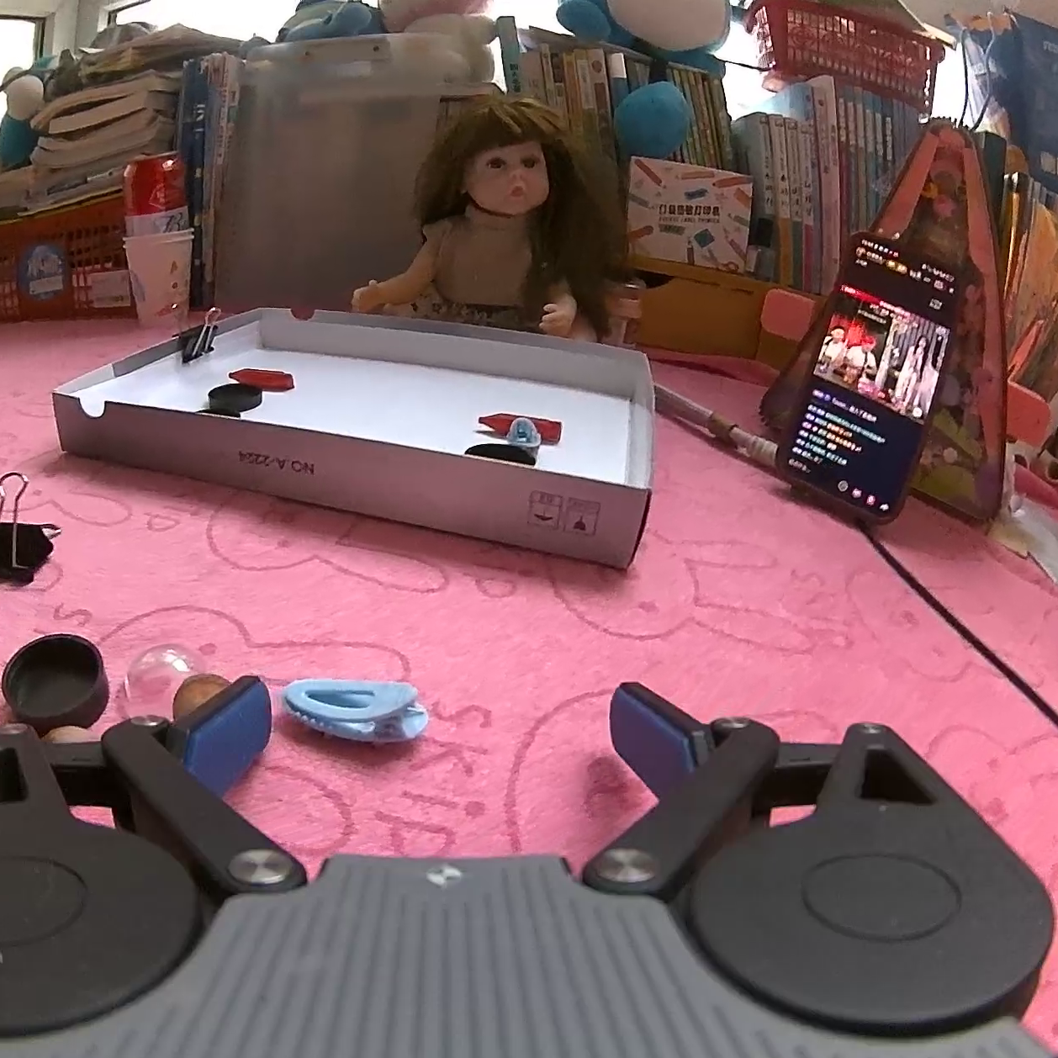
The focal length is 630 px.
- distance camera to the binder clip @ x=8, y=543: 8 inches
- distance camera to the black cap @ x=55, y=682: 6 inches
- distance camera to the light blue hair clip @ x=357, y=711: 6 inches
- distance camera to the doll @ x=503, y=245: 19 inches
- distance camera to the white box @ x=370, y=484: 10 inches
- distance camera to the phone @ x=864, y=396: 11 inches
